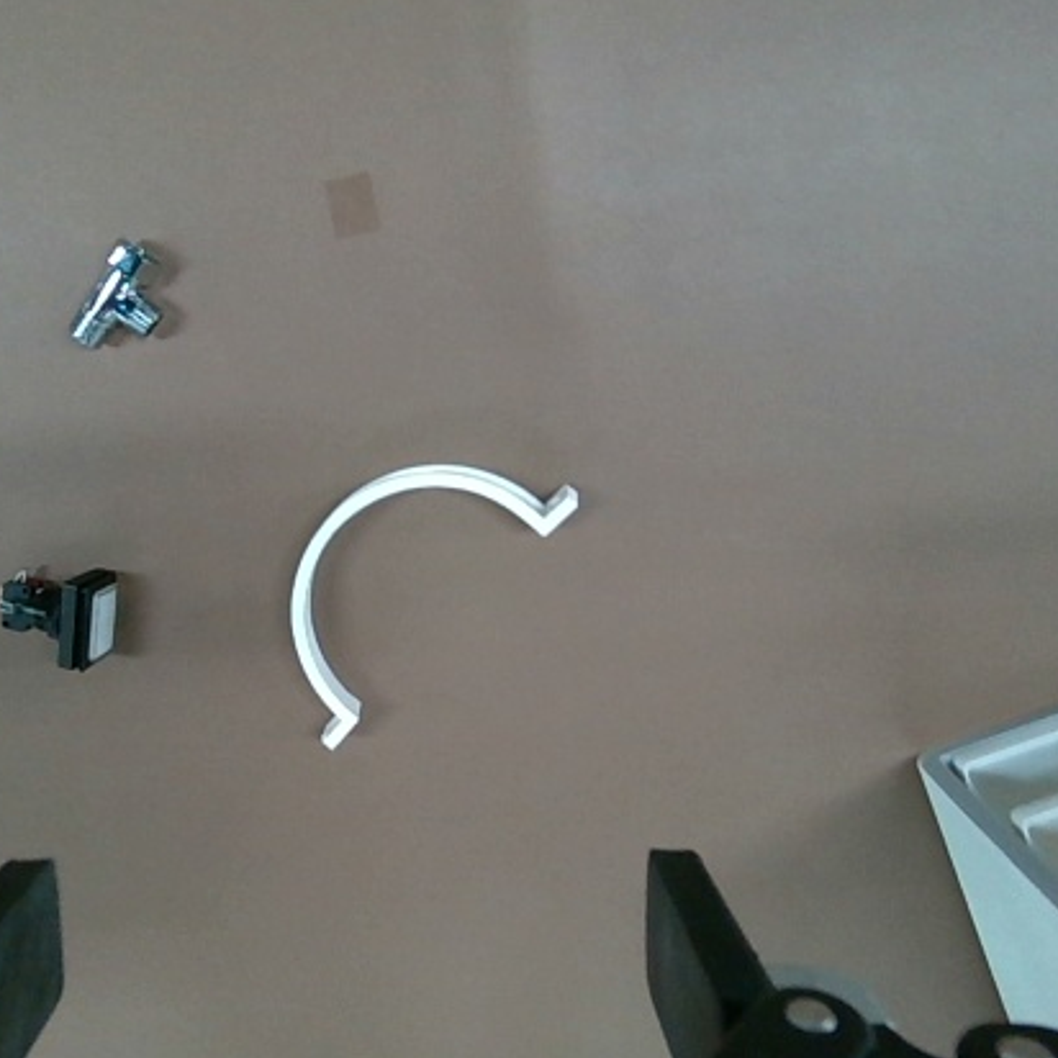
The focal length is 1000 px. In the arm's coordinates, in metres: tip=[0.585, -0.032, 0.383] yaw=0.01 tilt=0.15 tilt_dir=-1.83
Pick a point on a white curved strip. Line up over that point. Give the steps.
White curved strip: pixel (553, 512)
Where the gripper would land: (429, 451)
Error right in the image ≈ 0.066 m
Error up in the image ≈ -0.030 m
Image right, in the arm's axes = (cos(yaw), sin(yaw)) = (cos(0.01), sin(0.01)) = (1.000, 0.010)
Image up, in the arm's axes = (-sin(yaw), cos(yaw)) = (-0.010, 1.000)
Move = error right × image right + error up × image up = 0.066 × (1.000, 0.010) + (-0.030) × (-0.010, 1.000) = (0.066, -0.029) m
Goal = tip + move = (0.585, -0.032) + (0.066, -0.029) = (0.651, -0.061) m
Length of the move = √(0.066² + (-0.029)²) = 0.072 m
Lined up before moving (within 0.02 m)? 0.072 ≥ 0.02, so no
